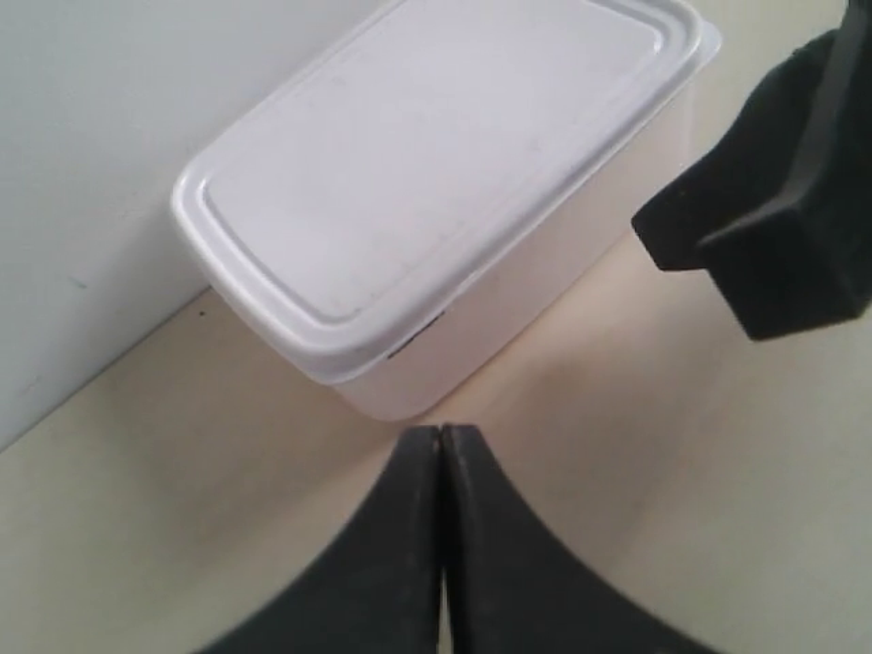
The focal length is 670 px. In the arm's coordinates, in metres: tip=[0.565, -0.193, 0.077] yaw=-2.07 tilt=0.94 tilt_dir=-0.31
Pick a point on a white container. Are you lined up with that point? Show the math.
White container: at (388, 218)
Where the gripper would land if it went straight down: (521, 580)
Error right in the image ≈ -0.029 m
Error up in the image ≈ 0.101 m
Image right, in the arm's axes = (cos(yaw), sin(yaw)) = (cos(-2.07), sin(-2.07)) = (-0.479, -0.878)
Image up, in the arm's axes = (-sin(yaw), cos(yaw)) = (0.878, -0.479)
Move = error right × image right + error up × image up = -0.029 × (-0.479, -0.878) + 0.101 × (0.878, -0.479) = (0.103, -0.023) m
New position = tip + move = (0.565, -0.193) + (0.103, -0.023) = (0.668, -0.216) m
Distance to move = √(0.103² + (-0.023)²) = 0.106 m
Lined up (within 0.02 m)? 0.106 ≥ 0.02, so no
